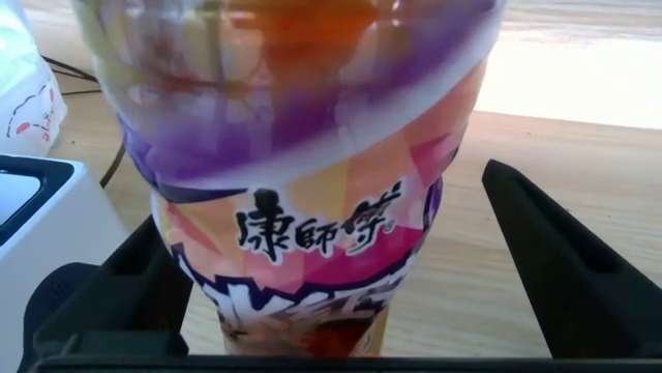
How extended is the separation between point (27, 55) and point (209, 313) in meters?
0.23

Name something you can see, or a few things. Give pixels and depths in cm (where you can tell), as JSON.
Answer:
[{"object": "scanner", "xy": [41, 217], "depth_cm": 15.5}, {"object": "bottle", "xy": [310, 207]}]

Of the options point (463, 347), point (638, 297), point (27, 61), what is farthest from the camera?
point (27, 61)

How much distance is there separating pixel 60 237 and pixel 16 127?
0.15m

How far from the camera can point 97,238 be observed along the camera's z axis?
0.624ft

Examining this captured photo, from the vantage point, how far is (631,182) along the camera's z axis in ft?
0.98

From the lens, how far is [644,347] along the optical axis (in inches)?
2.36

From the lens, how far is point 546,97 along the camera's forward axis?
38.0 cm

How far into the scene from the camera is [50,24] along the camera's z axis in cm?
47.0

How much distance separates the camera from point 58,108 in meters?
0.32

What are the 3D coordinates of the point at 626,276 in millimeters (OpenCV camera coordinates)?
(66, 19, 74)

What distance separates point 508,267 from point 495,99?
243mm

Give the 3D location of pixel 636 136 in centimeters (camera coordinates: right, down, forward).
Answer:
(33.4, -5.5, 36.2)

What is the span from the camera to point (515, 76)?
0.37m

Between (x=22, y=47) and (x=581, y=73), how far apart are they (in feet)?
1.67

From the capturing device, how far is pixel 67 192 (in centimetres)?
16.8

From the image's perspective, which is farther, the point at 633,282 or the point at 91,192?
the point at 91,192

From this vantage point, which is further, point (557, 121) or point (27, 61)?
point (557, 121)
